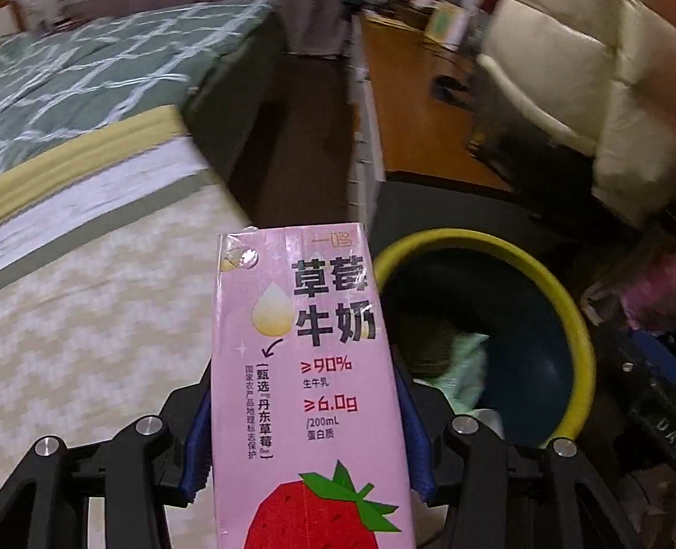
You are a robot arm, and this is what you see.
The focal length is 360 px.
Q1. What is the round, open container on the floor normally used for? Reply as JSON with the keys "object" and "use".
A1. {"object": "bin", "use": "holding rubbish until it is thrown out"}

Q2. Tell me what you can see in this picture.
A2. A black gripper holds a pink strawberry milk carton in a bedroom, with a yellow-rimmed bin behind it and a bed with a green and white cover in the background.

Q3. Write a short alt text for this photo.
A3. Gripper holding a pink strawberry milk carton

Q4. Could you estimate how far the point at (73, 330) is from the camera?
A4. 17.9 centimeters

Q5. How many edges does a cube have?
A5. A cube has 12 edges.

